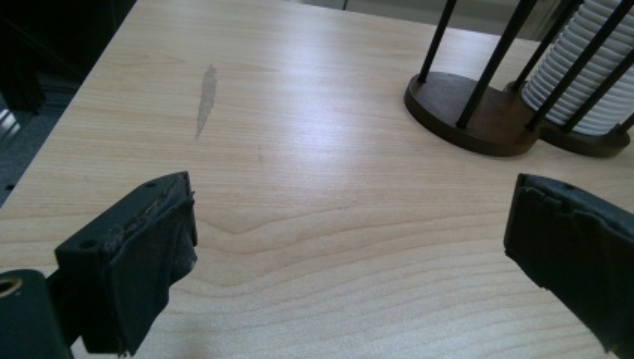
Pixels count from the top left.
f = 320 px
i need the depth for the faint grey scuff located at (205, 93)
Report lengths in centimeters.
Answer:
21.7 cm
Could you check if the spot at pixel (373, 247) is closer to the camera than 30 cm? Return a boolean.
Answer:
true
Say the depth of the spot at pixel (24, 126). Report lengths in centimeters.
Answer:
105.8 cm
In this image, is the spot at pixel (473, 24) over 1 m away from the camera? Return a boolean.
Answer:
true
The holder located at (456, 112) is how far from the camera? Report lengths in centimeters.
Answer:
24.4 cm
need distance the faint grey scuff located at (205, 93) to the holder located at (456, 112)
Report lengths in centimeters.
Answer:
18.3 cm
